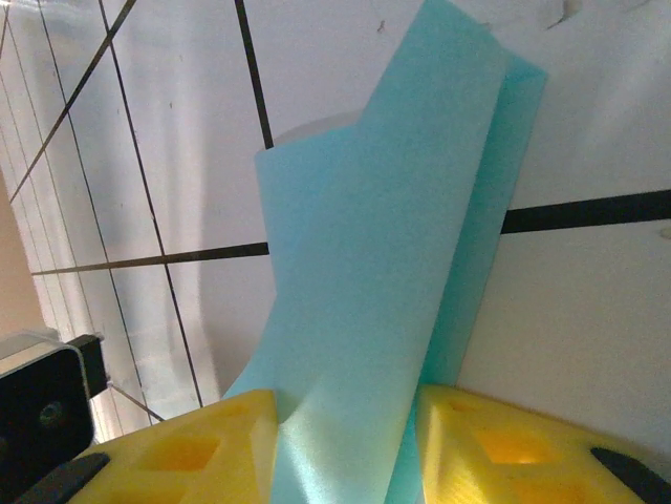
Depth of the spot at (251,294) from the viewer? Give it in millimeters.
141 mm

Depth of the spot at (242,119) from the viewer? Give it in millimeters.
121 mm

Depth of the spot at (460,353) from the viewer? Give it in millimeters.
84 mm

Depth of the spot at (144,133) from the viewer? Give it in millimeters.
176 mm

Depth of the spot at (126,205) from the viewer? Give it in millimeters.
214 mm

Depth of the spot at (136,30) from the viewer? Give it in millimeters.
159 mm

